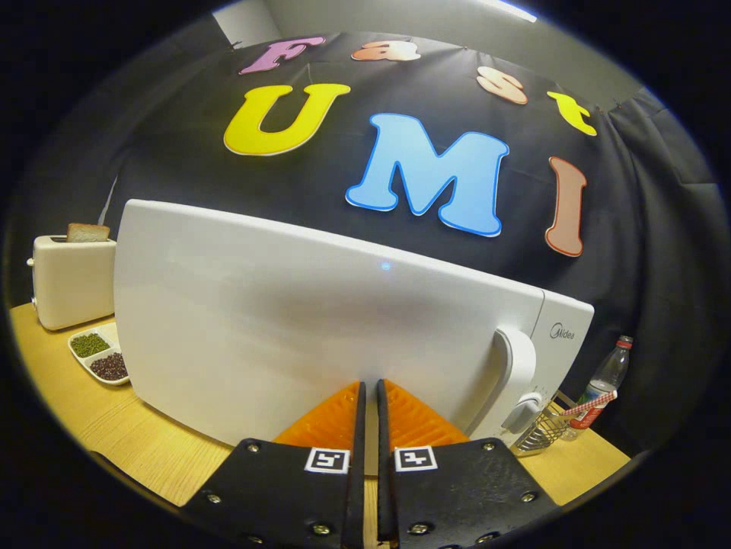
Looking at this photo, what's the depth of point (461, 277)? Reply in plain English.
Point (461, 277) is at a depth of 12.8 cm.
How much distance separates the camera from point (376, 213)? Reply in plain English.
Seen from the camera, point (376, 213) lies at a depth of 48.3 cm.
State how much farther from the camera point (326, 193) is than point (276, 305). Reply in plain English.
The difference in camera distance, point (326, 193) minus point (276, 305), is 35.7 cm.
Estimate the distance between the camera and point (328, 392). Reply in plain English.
Point (328, 392) lies at roughly 13.5 cm from the camera.
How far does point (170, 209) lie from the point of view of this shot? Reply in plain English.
The camera's distance to point (170, 209) comes out to 11.7 cm.
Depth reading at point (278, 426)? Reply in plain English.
Seen from the camera, point (278, 426) lies at a depth of 13.9 cm.
